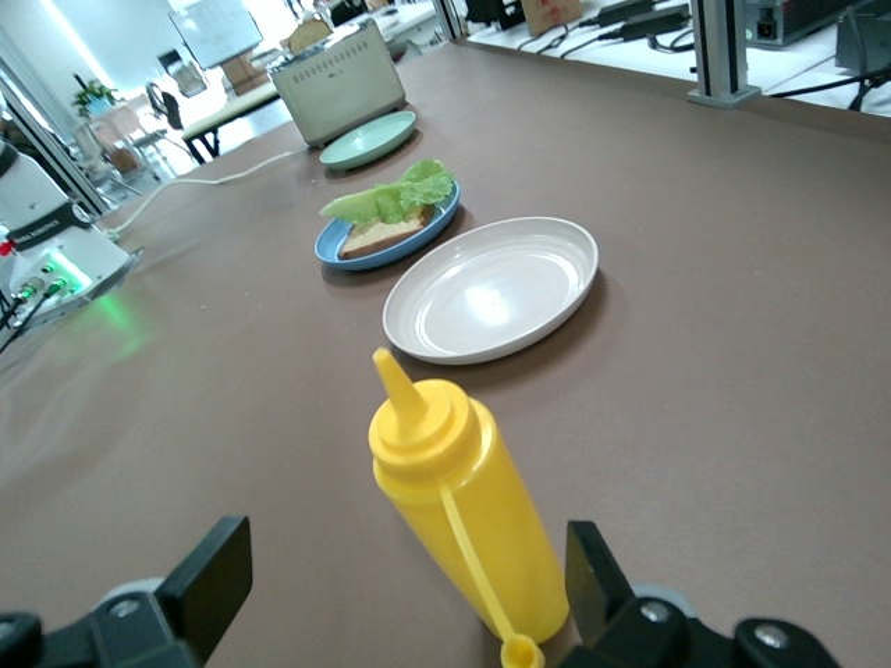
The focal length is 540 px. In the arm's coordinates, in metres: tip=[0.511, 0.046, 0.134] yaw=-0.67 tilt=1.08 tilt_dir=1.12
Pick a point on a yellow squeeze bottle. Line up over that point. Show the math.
Yellow squeeze bottle: pixel (474, 515)
Where the gripper would land: below the picture
Error right in the picture ~ 0.012 m
Error up in the picture ~ 0.017 m
Picture right, in the arm's axes = (cos(yaw), sin(yaw)) = (cos(-0.67), sin(-0.67)) = (0.784, -0.621)
Picture up, in the arm's axes = (-sin(yaw), cos(yaw)) = (0.621, 0.784)
Move = error right * picture right + error up * picture up = 0.012 * (0.784, -0.621) + 0.017 * (0.621, 0.784) = (0.020, 0.006) m
New position = tip + move = (0.511, 0.046) + (0.020, 0.006) = (0.531, 0.052) m
Length of the move = sqrt(0.020**2 + 0.006**2) = 0.021 m
Lined up before the move (within 0.02 m)? 0.021 >= 0.02, so no
